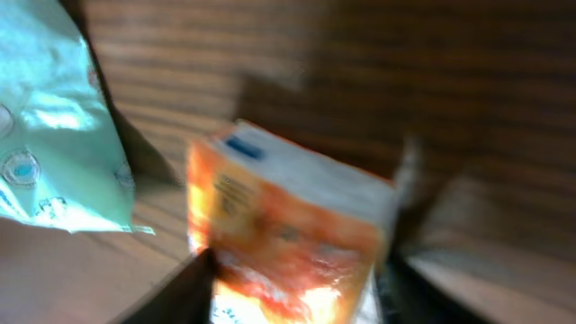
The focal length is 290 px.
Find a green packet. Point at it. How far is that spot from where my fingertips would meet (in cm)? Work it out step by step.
Where the fingertips would meet: at (284, 268), depth ≈ 9.5 cm
Green packet: at (67, 183), depth ≈ 10.2 cm
Ahead = object depth - fingertip depth = 10.2 - 9.5 = 0.7 cm
Right of the fingertips ≈ -7.7 cm
Down from the fingertips ≈ -2.7 cm
Total distance = √(ahead² + right² + down²) = √(0.7² + (-7.7)² + (-2.7)²) = 8.2 cm
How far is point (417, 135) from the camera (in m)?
0.074
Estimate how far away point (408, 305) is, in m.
0.063
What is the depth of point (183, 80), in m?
0.093
